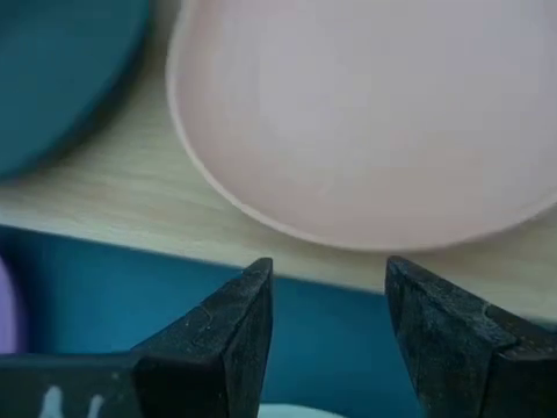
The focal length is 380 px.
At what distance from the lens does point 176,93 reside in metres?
0.19

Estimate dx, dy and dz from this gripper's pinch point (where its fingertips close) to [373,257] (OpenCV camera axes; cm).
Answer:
(2.2, 0.0, 4.2)

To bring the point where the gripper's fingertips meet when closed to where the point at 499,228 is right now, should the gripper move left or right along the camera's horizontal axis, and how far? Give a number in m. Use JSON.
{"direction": "right", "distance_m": 0.062}

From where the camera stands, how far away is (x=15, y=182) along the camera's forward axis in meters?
0.23

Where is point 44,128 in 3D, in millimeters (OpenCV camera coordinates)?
(-136, -47, 226)

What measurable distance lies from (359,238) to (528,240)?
0.07m

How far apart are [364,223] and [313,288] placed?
0.06m

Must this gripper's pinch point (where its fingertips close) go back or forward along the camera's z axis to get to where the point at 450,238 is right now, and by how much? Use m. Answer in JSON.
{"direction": "forward", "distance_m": 0.029}

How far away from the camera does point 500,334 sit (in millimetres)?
60

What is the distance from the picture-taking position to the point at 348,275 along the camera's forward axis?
15.2 centimetres

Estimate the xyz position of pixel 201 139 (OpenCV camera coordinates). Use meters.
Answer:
(-0.036, -0.033, 0.180)

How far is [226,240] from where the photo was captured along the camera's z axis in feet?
0.57

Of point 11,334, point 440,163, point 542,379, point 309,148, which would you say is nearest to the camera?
point 542,379

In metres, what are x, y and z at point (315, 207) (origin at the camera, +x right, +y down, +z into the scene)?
(0.016, -0.001, 0.164)

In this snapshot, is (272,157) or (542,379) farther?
(272,157)

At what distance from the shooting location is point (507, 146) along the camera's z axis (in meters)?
0.15

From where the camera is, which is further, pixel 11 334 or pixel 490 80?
pixel 11 334

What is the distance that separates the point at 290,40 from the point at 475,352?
0.612 feet

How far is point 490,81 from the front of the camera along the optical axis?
6.31 inches

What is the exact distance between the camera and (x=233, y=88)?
0.653 ft

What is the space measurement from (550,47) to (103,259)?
0.26 meters

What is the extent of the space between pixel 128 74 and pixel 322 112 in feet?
0.42

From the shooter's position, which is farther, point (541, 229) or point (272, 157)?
point (272, 157)

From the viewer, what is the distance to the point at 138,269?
0.23 m

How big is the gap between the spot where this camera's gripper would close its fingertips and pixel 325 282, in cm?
4.9

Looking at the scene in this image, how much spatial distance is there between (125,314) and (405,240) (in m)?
0.17

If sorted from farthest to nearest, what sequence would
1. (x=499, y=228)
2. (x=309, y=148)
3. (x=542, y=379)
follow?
(x=309, y=148), (x=499, y=228), (x=542, y=379)
